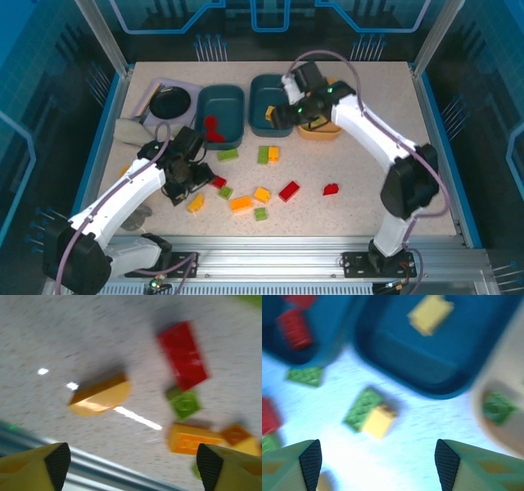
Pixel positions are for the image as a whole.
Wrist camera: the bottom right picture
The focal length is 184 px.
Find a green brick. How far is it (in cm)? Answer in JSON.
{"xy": [497, 406], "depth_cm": 21.3}
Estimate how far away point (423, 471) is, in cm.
25.1
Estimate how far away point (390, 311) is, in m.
0.278
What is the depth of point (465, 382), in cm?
19.5
